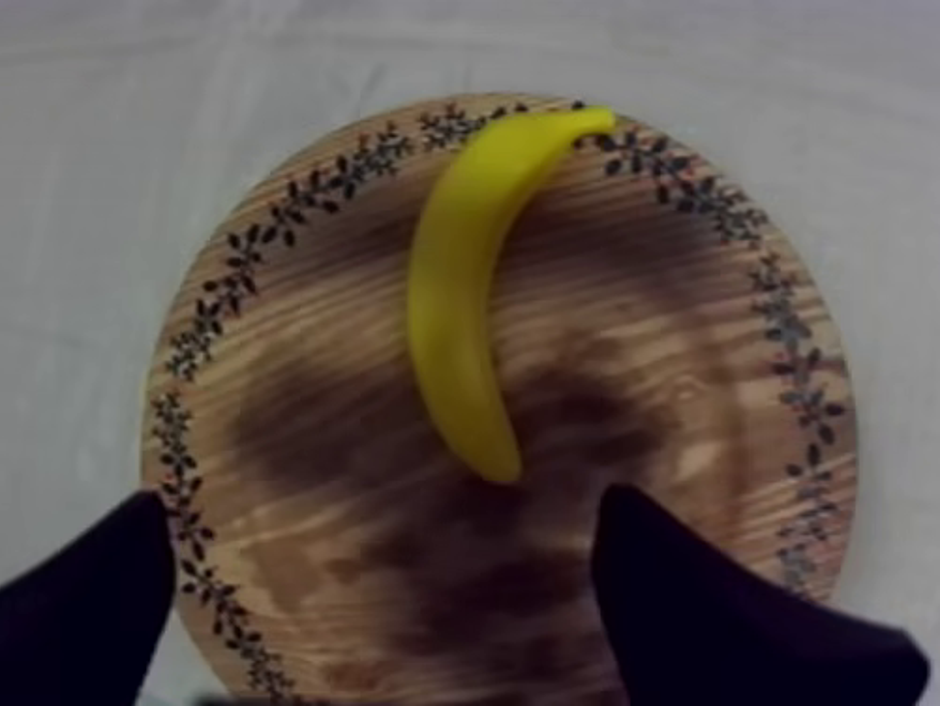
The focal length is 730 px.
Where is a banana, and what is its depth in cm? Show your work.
Pixel: (511, 154)
Opposite edges: (444, 439), (531, 115)
Apparent size = √((531 - 444)² + (439 - 115)²) = 335 px
True size ≈ 12.7 cm
Distance = focal length · true size / apparent size = 730 · 12.7 / 335 = 27.7 cm
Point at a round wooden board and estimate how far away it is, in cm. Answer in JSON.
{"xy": [383, 575], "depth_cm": 29.7}
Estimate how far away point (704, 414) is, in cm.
26.7
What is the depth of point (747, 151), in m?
0.271
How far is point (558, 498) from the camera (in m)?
0.282
